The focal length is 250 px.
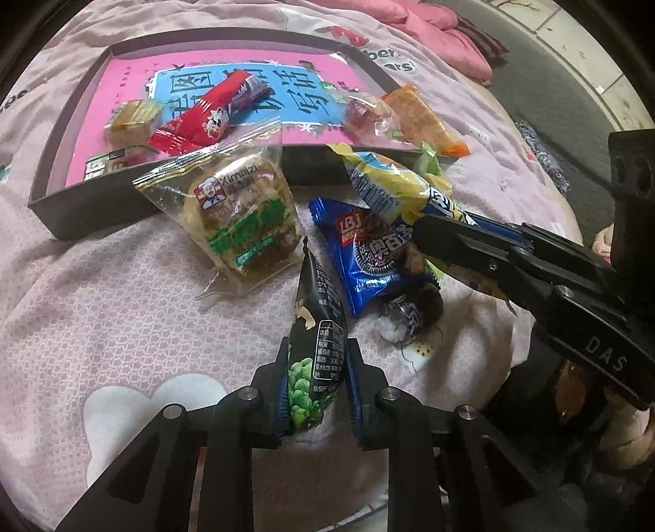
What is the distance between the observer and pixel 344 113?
0.171 metres

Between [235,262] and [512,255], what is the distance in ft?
0.361

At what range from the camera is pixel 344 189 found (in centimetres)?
16.0

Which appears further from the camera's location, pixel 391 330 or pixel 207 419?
pixel 391 330

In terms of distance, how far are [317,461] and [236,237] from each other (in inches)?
4.29

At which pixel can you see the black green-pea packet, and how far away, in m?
(317, 327), 0.096 m

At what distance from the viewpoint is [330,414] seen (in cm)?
10.9

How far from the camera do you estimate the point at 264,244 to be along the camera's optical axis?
0.341 feet

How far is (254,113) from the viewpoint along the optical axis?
0.495 ft

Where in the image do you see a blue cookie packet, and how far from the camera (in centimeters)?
(360, 254), 12.8 centimeters

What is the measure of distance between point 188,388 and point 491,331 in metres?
0.202

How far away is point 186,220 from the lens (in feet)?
0.276

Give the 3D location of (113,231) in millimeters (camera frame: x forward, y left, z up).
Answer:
(91, 103, 24)

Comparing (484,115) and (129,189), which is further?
(484,115)

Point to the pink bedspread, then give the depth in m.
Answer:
(123, 311), 0.086 m

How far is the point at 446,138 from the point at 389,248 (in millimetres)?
129

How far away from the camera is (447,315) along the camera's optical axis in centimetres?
15.2

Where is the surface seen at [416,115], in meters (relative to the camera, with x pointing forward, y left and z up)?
(0.182, -0.086, 0.149)

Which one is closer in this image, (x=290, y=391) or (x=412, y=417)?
(x=412, y=417)

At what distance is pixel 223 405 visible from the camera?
71 mm
